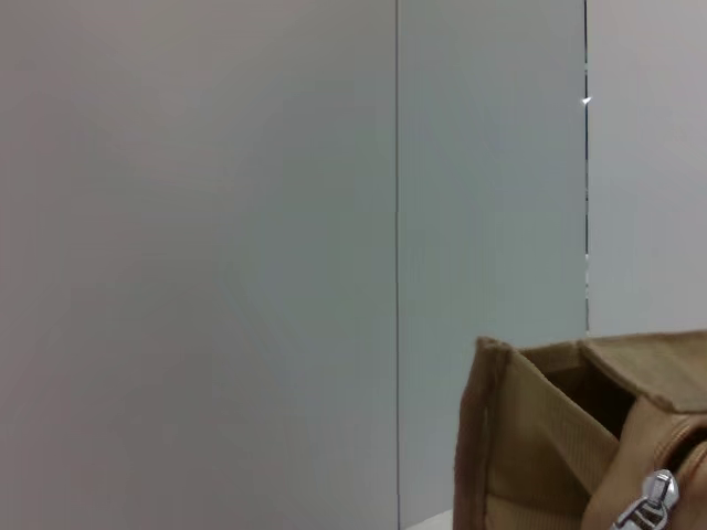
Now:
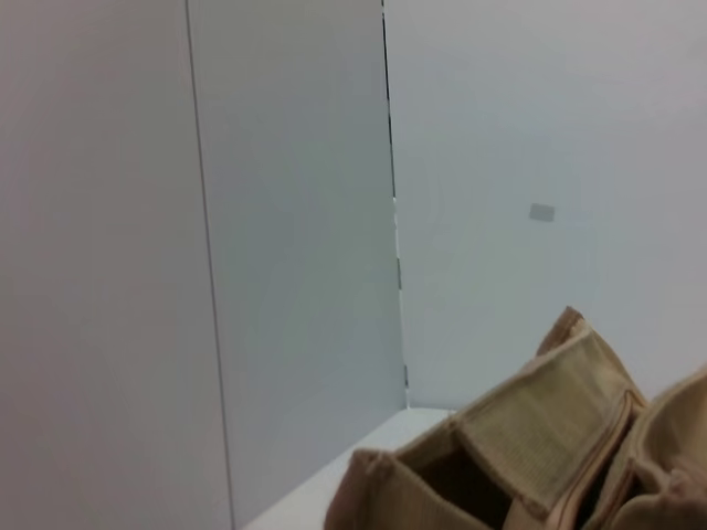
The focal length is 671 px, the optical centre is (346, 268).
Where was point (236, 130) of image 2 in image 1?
[428, 154]
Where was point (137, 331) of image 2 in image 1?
[326, 319]
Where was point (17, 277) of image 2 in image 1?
[237, 256]
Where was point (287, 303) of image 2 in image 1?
[464, 319]
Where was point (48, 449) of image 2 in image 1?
[246, 405]
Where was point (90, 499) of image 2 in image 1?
[275, 457]
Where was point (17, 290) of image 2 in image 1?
[236, 267]
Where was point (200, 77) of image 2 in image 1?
[400, 105]
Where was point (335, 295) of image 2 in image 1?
[512, 321]
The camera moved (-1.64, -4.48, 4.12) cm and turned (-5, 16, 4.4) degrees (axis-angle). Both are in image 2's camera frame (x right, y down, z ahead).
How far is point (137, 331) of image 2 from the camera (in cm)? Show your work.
In image 1: (326, 319)
Lens distortion: small
With the camera's turn undone = (326, 319) rotated by (5, -16, -4.4) degrees = (134, 270)
Disparity in y = 270 - 331 = -61 px
Pixels from centre = 270 - 268 = 2 px
Depth = (focal length * move down - pixels from centre * move ahead) / disparity = (671 * (-4.48) - 2 * 4.12) / (-61) = (-3006.08 - 8.24) / (-61) = -3014.32 / (-61) = 49.4 cm
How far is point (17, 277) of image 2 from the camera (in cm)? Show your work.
In image 1: (237, 256)
Lens distortion: small
With the camera's turn undone = (237, 256) rotated by (5, -16, -4.4) degrees = (26, 210)
Disparity in y = 210 - 277 = -67 px
Pixels from centre = 210 - 268 = -58 px
Depth = (focal length * move down - pixels from centre * move ahead) / disparity = (671 * (-4.48) - (-58) * 4.12) / (-67) = (-3006.08 - (-238.96)) / (-67) = -2767.12 / (-67) = 41.3 cm
